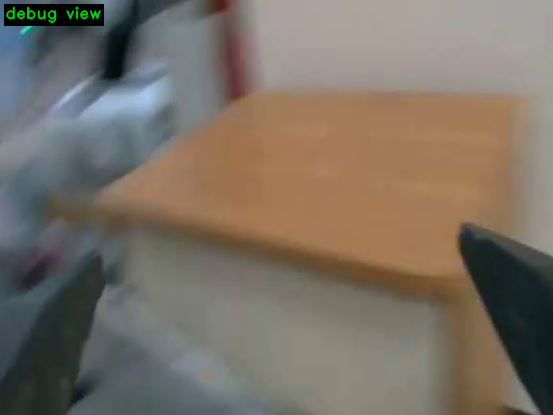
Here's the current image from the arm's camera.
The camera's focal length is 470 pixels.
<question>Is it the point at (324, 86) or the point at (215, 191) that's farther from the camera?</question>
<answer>the point at (324, 86)</answer>
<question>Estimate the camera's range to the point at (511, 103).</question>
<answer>approx. 663 mm</answer>
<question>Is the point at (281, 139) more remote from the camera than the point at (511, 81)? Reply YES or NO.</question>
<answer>NO</answer>
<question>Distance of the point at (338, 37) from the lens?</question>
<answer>approx. 691 mm</answer>
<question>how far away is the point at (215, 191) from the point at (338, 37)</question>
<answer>approx. 313 mm</answer>
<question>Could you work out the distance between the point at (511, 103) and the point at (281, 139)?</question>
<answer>approx. 338 mm</answer>
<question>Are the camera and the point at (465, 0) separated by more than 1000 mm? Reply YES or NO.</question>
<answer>NO</answer>
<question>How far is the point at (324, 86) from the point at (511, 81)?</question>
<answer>approx. 254 mm</answer>
